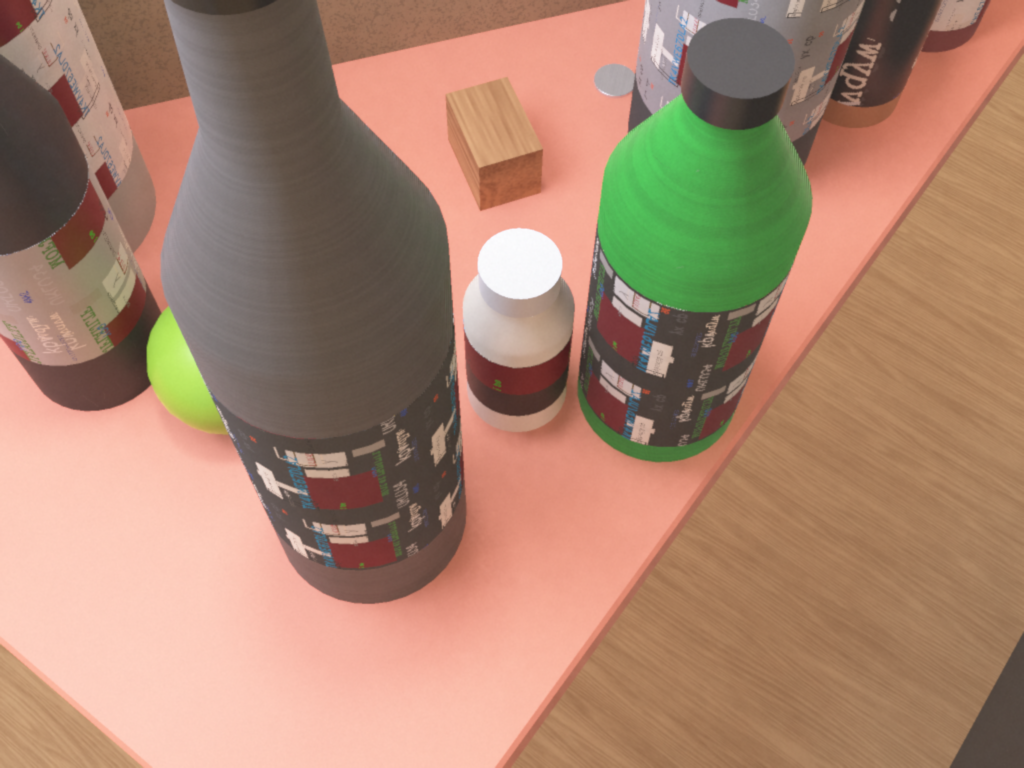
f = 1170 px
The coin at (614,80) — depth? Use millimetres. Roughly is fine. 581 mm.
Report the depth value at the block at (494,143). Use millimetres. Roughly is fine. 524 mm.
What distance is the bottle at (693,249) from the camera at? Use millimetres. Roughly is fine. 359 mm.
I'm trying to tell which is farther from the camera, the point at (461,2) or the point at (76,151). The point at (461,2).
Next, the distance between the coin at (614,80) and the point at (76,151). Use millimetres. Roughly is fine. 279 mm.
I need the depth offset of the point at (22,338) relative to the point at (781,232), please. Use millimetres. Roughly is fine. 79 mm.
